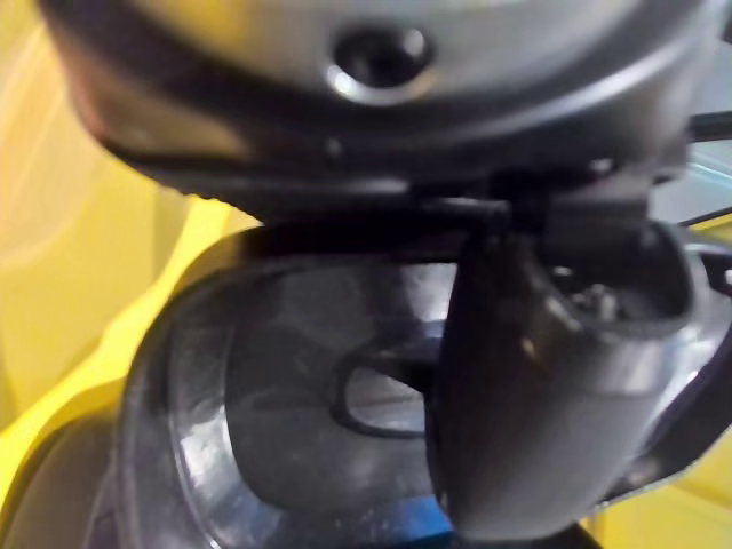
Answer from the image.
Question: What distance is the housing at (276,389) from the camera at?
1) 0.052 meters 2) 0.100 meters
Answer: 2

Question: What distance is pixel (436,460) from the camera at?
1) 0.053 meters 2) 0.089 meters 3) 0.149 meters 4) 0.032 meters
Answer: 2

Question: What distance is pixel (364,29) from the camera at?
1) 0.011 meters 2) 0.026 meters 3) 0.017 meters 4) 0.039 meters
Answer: 4

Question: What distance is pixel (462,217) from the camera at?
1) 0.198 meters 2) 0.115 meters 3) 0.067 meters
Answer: 3

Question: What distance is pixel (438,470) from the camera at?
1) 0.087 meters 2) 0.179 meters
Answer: 1

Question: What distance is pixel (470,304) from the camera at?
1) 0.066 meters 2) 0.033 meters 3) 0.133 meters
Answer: 1

